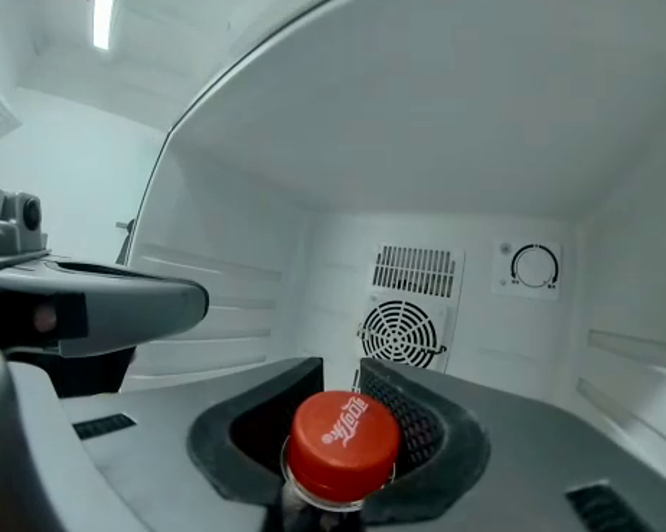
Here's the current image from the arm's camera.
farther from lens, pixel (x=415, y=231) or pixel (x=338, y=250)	pixel (x=338, y=250)
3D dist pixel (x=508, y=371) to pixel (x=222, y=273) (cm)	31.1
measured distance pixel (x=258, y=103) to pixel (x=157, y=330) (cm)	13.5
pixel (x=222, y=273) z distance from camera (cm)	23.8
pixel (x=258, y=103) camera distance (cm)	10.8
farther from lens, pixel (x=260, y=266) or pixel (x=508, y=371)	pixel (x=260, y=266)
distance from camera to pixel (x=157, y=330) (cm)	8.6
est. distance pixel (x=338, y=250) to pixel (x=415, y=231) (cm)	10.2
